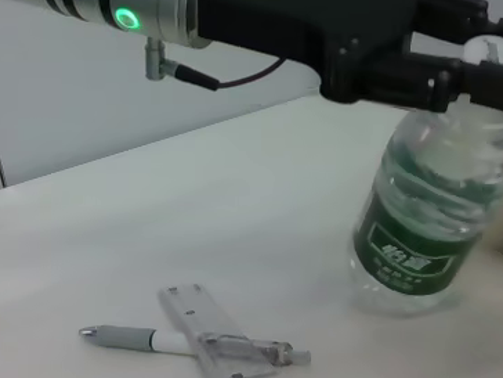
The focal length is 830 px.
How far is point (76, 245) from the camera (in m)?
0.683
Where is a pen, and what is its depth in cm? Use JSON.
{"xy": [137, 339], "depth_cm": 49.3}
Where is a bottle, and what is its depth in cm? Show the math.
Position in the image: (445, 173)
Endpoints: (373, 187), (482, 230)
Apparent size = √((482 − 373)² + (230 − 187)²) = 117 px
True size ≈ 5.8 cm
Distance = focal length × true size ÷ apparent size = 830 × 5.8 ÷ 117 = 41.1 cm
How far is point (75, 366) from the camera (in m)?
0.491
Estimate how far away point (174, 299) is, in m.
0.548
